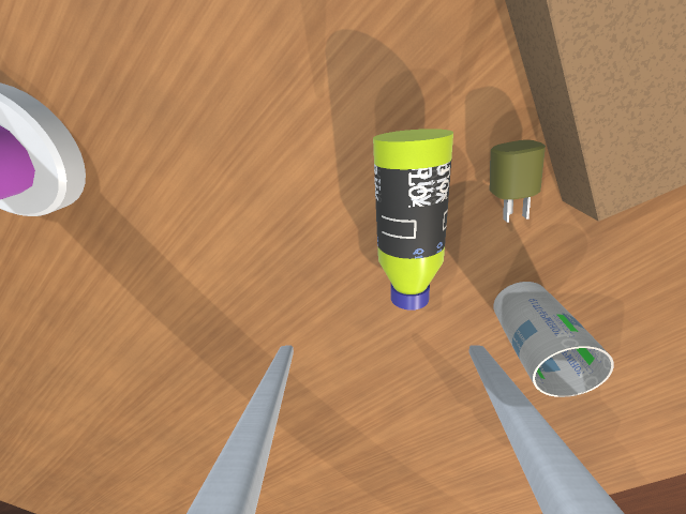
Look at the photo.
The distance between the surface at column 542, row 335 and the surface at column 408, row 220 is 12 cm.
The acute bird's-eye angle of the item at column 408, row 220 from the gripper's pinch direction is 86°.
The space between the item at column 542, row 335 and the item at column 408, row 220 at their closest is 7 cm.
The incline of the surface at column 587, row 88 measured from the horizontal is 0°.
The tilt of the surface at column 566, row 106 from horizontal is 89°.
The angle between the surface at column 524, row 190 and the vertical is 89°.
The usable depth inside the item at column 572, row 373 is 7 cm.
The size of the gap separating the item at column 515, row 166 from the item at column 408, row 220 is 3 cm.
